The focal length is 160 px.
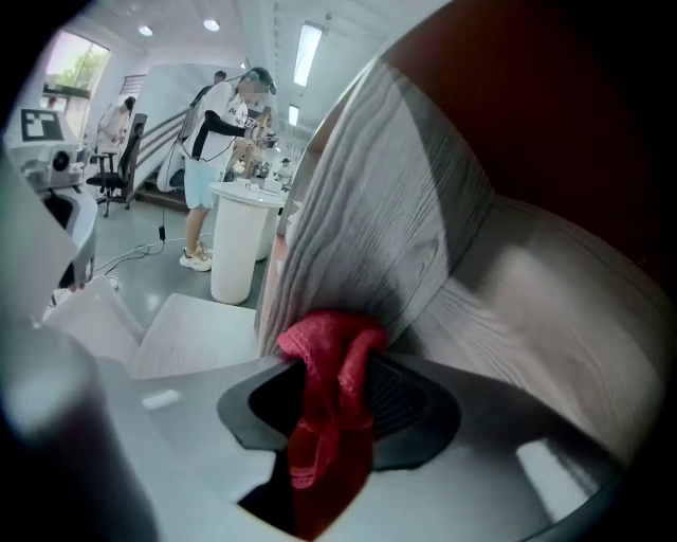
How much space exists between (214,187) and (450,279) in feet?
3.048

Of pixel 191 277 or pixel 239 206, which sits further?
pixel 191 277

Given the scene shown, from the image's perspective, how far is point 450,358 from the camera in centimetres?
10.7

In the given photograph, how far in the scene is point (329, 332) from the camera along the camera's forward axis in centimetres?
9.3

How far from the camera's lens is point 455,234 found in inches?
4.12

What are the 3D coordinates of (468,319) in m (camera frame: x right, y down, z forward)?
(0.102, 0.039, 0.104)

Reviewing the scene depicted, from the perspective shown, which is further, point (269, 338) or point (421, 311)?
point (421, 311)

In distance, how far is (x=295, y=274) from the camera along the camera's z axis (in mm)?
84

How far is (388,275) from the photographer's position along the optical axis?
106mm

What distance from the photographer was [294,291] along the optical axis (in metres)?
0.089

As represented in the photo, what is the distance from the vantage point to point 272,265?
0.248 metres

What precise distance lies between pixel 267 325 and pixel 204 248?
5.335 ft

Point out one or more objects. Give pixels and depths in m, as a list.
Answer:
- red cloth [329,403]: 0.077 m

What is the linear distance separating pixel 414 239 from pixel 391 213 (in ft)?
0.087

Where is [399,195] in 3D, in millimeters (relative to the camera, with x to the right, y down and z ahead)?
(32, -39, 77)

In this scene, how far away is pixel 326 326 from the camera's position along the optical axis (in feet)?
0.313

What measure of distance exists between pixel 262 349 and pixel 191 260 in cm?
157.2

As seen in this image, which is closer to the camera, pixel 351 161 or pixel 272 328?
pixel 351 161
